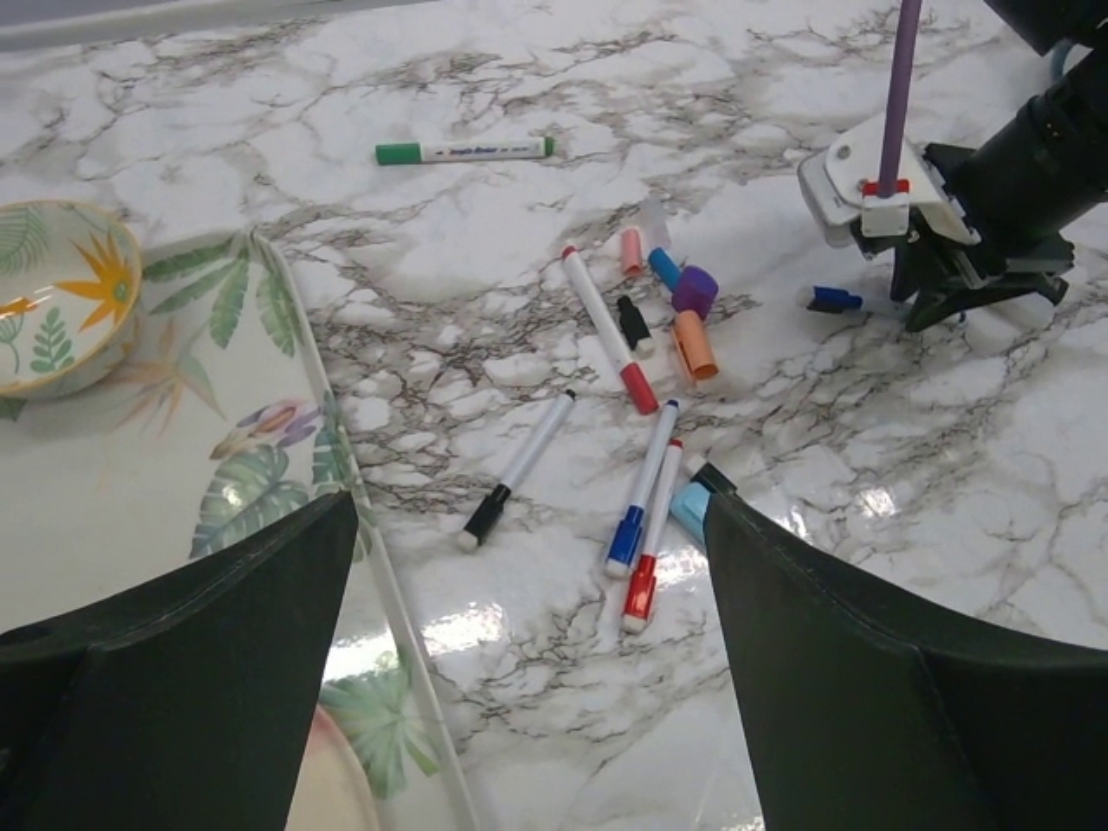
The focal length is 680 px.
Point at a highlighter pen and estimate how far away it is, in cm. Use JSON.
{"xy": [487, 515], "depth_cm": 36.5}
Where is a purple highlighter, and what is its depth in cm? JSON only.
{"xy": [698, 289], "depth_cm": 40.9}
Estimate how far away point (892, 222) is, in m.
0.304
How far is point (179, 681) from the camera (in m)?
0.081
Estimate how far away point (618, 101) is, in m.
0.506
